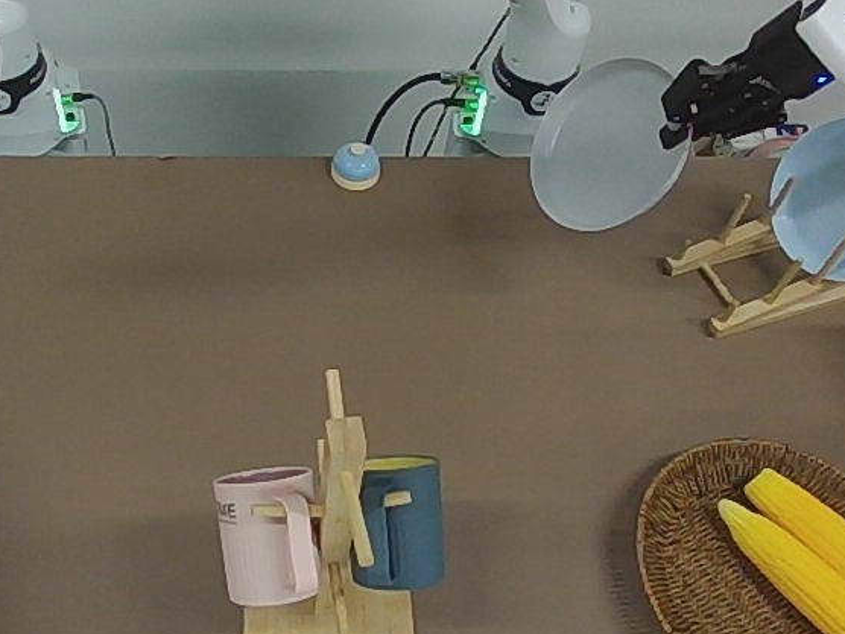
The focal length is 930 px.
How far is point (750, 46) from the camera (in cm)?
82.4
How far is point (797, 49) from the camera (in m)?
0.792
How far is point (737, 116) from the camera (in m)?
0.877
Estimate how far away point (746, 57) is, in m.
0.826
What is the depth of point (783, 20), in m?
0.803
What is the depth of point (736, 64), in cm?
83.4
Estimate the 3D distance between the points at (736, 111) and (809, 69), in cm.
8.6
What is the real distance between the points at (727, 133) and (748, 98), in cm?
6.6
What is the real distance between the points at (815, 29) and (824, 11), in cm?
1.8
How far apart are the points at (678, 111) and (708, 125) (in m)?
0.047
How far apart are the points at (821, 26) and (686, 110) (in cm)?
15.2
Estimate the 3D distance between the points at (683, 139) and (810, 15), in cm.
20.0
